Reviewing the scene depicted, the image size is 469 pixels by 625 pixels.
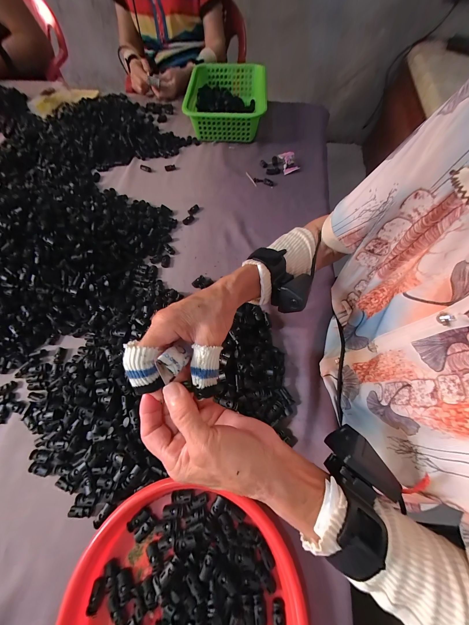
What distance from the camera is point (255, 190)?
0.55 meters

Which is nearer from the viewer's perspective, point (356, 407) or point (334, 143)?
point (356, 407)

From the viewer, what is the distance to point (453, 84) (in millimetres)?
907

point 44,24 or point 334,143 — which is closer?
point 44,24

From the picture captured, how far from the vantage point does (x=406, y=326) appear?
219 millimetres

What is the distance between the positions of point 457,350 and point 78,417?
44.0cm

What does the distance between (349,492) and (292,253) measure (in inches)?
10.25

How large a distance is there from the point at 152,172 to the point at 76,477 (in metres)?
0.66

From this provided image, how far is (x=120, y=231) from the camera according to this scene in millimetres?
435

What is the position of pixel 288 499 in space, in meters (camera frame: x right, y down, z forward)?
(0.040, 0.140, 0.162)

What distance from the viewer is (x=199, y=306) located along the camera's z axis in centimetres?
19.6

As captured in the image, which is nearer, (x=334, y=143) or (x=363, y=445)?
(x=363, y=445)

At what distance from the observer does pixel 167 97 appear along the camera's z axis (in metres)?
0.72

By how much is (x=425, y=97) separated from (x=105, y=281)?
4.653 ft

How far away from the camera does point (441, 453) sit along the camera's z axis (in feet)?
0.67

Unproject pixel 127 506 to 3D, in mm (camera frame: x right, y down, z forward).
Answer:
(-132, 239, 265)

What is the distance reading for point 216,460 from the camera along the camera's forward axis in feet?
0.50

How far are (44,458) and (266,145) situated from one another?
0.83 m

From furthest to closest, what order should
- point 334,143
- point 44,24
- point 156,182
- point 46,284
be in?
point 334,143 → point 44,24 → point 156,182 → point 46,284

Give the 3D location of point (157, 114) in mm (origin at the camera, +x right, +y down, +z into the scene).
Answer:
(-246, -634, 691)

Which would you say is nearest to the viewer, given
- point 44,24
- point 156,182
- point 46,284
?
point 46,284

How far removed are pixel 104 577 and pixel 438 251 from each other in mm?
491

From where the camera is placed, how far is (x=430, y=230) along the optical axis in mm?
195
